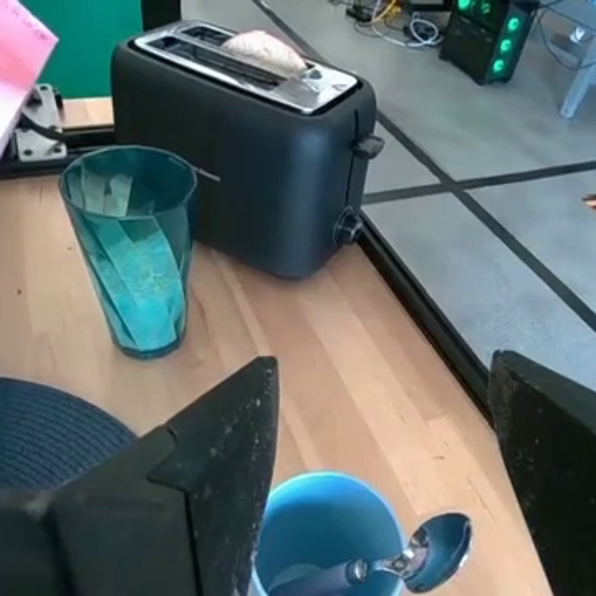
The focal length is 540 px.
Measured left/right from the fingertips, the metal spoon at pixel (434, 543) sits 0.038 m to the right.
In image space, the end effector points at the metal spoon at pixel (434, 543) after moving down.
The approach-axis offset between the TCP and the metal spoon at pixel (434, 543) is 0.086 m.
